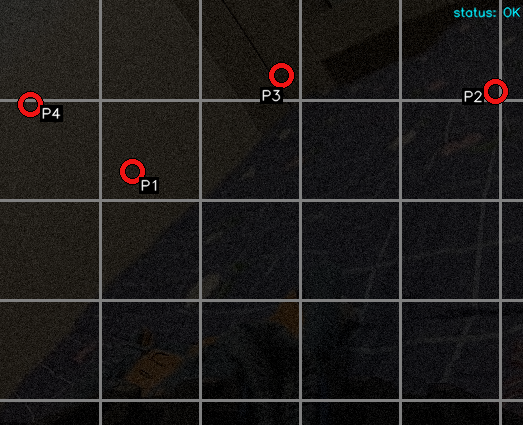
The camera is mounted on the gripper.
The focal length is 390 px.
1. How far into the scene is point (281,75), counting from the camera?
Approx. 1.94 meters
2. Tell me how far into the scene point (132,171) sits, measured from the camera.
Approx. 1.61 meters
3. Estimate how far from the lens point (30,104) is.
Approx. 1.33 meters
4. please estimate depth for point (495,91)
Approx. 0.38 meters
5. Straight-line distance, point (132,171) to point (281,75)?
Approx. 0.90 meters
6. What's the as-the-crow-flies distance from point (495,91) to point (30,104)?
Approx. 1.57 meters
